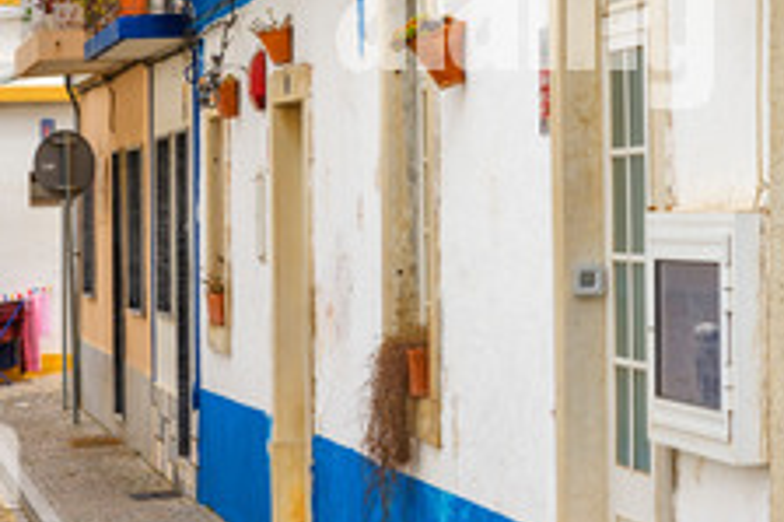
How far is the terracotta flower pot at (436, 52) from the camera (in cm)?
940.6
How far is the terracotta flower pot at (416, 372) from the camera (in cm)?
1000.0
